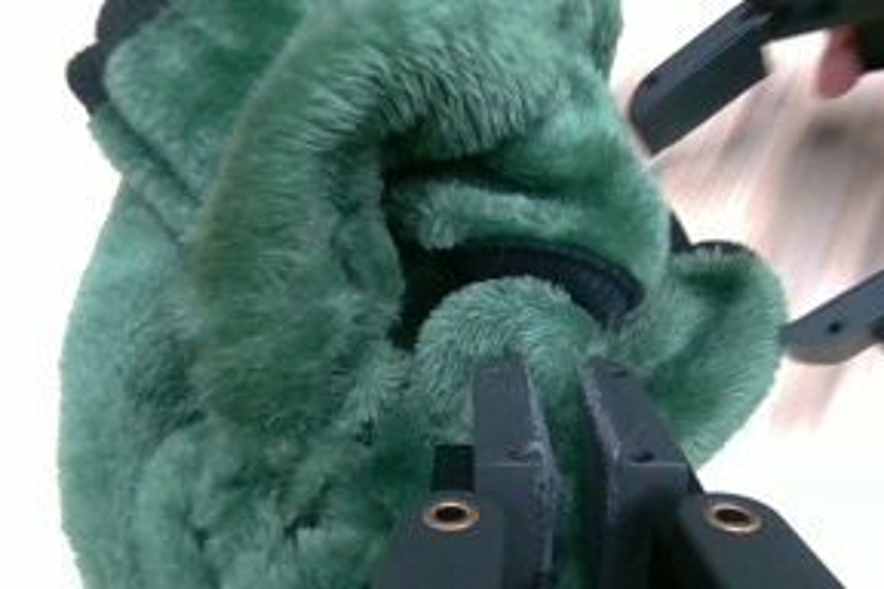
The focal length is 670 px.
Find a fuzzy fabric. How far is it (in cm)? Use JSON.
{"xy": [293, 115], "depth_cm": 9.1}
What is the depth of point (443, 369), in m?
0.110
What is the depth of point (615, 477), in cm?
7.9
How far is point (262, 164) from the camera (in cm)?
9.3
